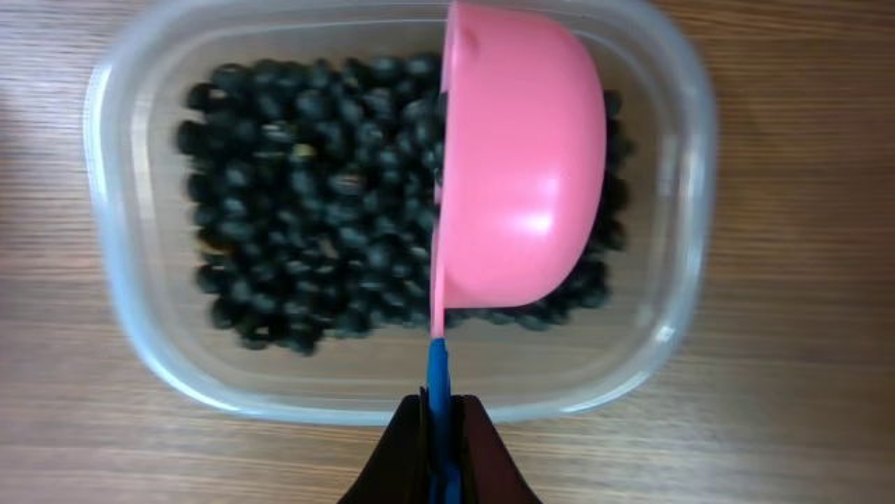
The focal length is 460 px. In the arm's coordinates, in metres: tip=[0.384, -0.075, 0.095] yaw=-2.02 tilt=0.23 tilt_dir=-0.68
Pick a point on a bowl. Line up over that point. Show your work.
Bowl: pixel (541, 375)
Where the gripper would land: (434, 314)
Error right in the picture ≈ 0.051 m
Error up in the picture ≈ -0.045 m
Picture right, in the arm's axes = (cos(yaw), sin(yaw)) = (cos(-2.02), sin(-2.02)) = (-0.434, -0.901)
Picture up, in the arm's axes = (-sin(yaw), cos(yaw)) = (0.901, -0.434)
Move = error right × picture right + error up × picture up = 0.051 × (-0.434, -0.901) + (-0.045) × (0.901, -0.434) = (-0.063, -0.026) m
New position = tip + move = (0.384, -0.075) + (-0.063, -0.026) = (0.321, -0.101) m
Length of the move = √((-0.063)² + (-0.026)²) = 0.068 m
Lined up before the move (within 0.02 m)? 0.068 ≥ 0.02, so no
